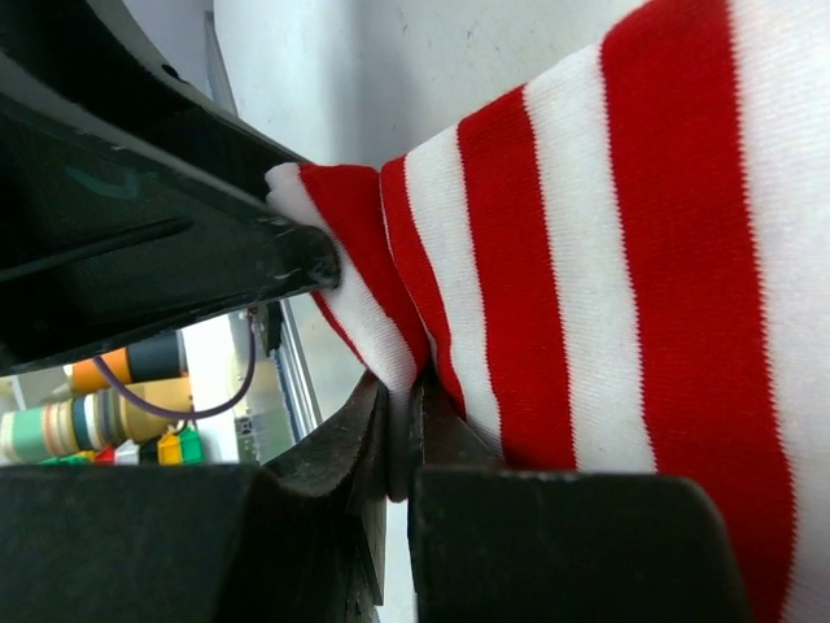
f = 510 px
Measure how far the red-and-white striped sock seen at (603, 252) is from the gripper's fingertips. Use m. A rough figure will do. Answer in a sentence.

The Euclidean distance from the gripper fingertips to the red-and-white striped sock seen at (603, 252) is 0.09 m.

